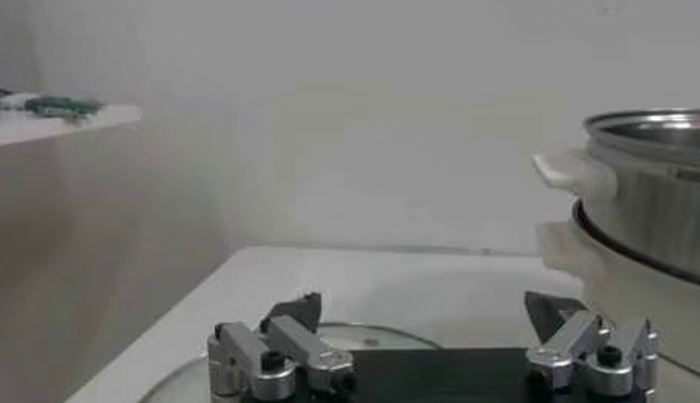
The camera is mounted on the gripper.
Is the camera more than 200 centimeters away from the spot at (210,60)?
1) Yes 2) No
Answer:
2
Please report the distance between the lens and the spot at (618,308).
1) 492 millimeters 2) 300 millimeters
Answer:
2
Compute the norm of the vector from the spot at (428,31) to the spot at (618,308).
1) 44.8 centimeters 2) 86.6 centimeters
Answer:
1
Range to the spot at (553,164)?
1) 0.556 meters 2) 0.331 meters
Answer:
2
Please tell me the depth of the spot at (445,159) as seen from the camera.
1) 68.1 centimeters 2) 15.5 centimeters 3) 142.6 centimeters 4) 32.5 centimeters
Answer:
1
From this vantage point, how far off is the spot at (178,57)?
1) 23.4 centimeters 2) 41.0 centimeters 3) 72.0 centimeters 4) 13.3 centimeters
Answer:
3
